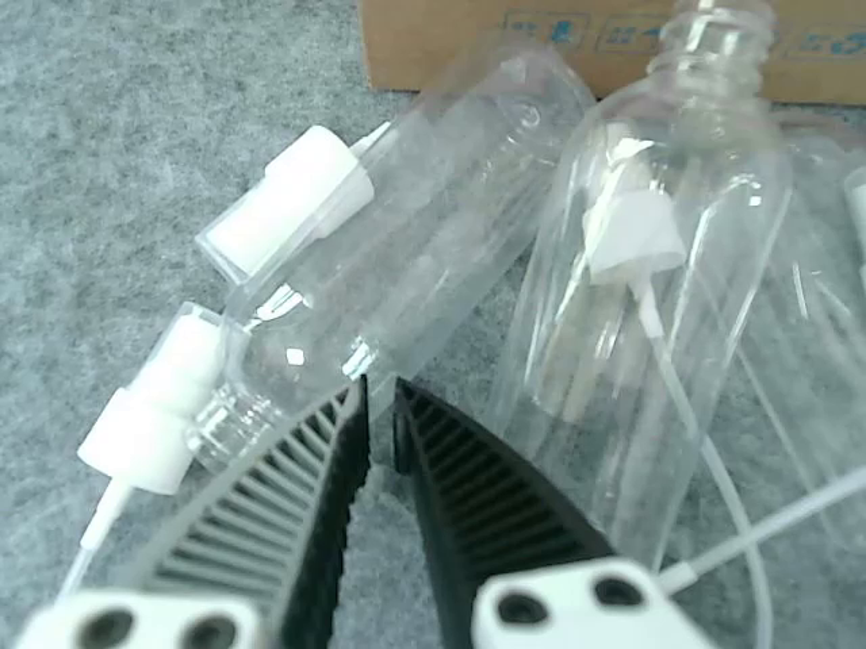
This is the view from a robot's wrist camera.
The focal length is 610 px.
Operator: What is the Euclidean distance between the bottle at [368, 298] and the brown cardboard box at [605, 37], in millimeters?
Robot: 86
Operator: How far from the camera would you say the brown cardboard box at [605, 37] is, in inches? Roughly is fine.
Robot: 6
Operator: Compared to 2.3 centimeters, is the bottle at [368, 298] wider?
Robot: Yes
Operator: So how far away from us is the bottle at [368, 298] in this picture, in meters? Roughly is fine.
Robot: 0.16
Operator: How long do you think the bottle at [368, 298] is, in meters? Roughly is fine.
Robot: 0.13
